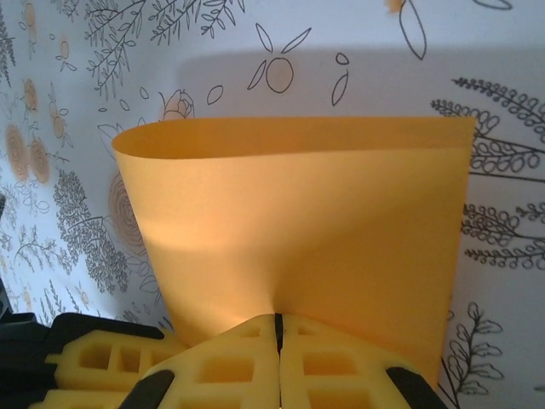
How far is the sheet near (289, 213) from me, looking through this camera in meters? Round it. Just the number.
0.08
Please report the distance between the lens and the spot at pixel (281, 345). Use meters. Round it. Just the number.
0.07
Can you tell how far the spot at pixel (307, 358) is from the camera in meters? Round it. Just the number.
0.07
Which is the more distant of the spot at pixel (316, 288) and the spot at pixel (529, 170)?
spot at pixel (316, 288)
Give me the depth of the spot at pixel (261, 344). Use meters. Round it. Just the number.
0.07
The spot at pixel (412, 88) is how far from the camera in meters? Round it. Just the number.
0.07
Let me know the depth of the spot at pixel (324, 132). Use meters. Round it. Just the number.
0.08
